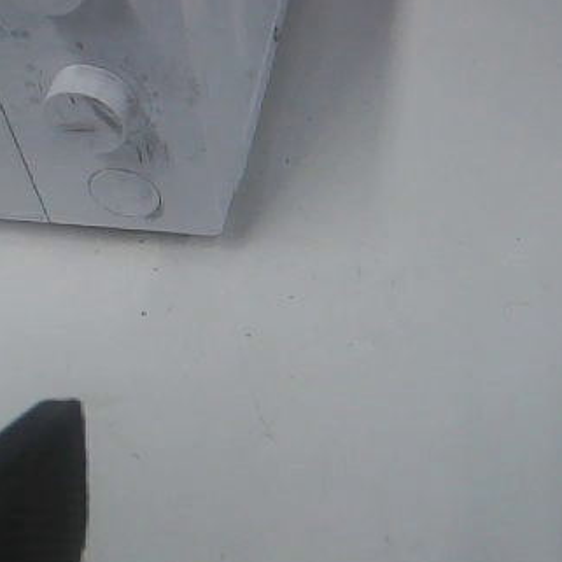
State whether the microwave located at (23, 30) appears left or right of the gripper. Left.
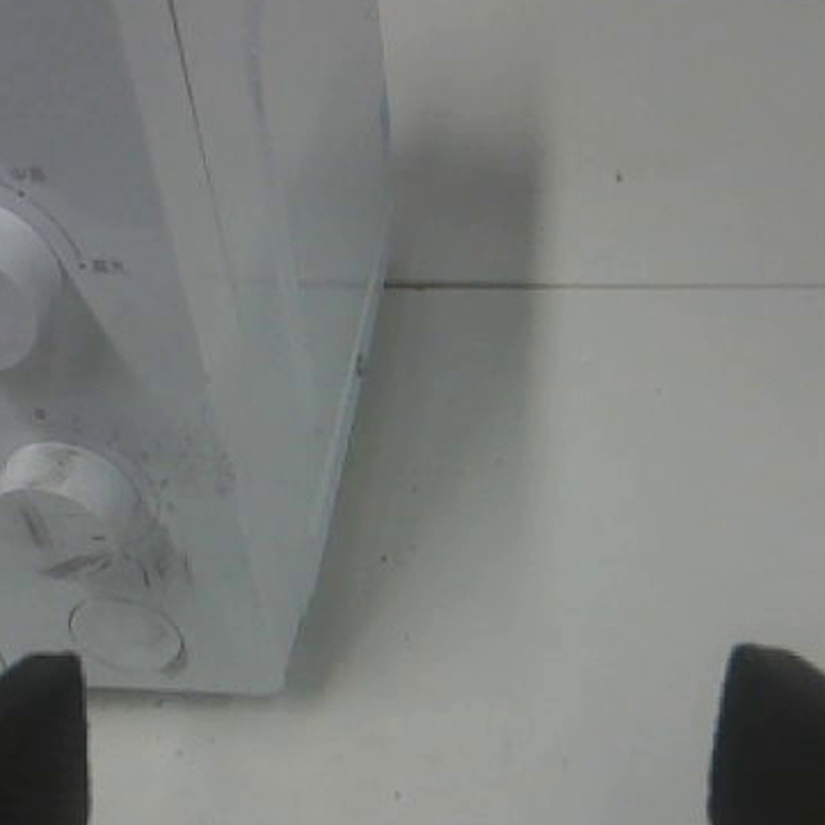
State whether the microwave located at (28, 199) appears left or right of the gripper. Left.
